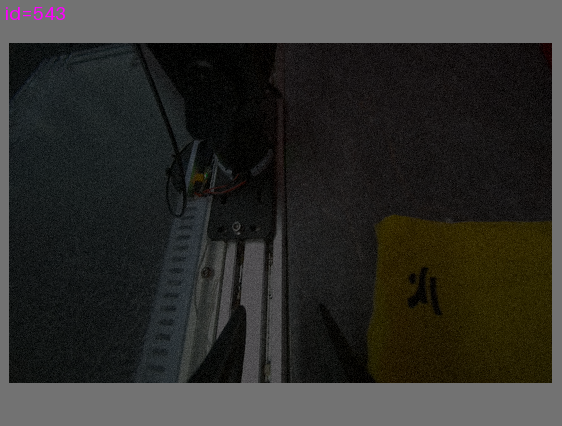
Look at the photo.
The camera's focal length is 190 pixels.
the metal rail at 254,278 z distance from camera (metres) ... 0.183
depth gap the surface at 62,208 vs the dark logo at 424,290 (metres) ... 0.112
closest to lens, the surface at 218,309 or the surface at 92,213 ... surface at 218,309
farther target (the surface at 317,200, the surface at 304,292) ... surface at 317,200
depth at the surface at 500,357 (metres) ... 0.128
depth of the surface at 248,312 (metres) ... 0.173
